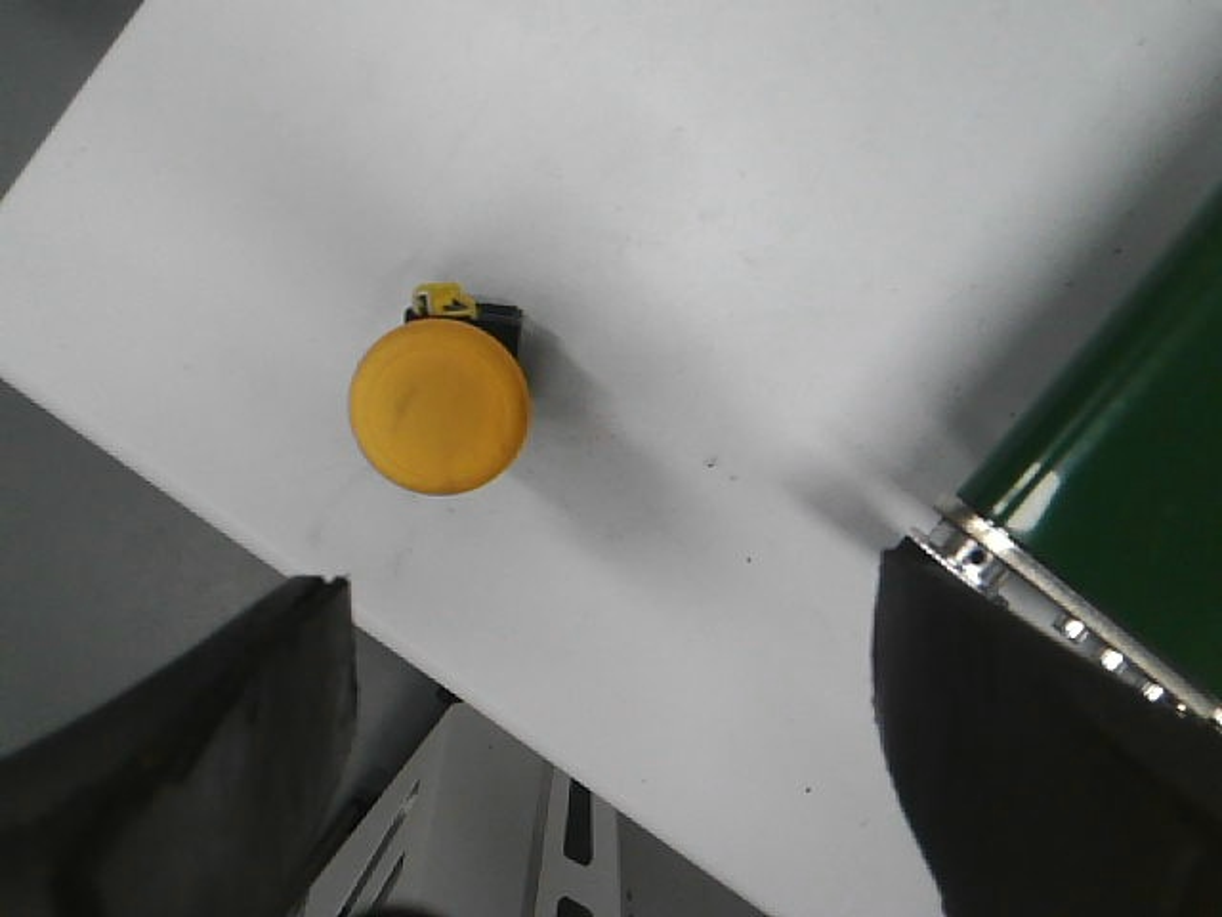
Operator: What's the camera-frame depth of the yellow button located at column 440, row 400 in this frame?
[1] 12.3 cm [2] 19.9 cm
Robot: 2
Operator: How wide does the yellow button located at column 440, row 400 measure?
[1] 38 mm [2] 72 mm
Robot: 1
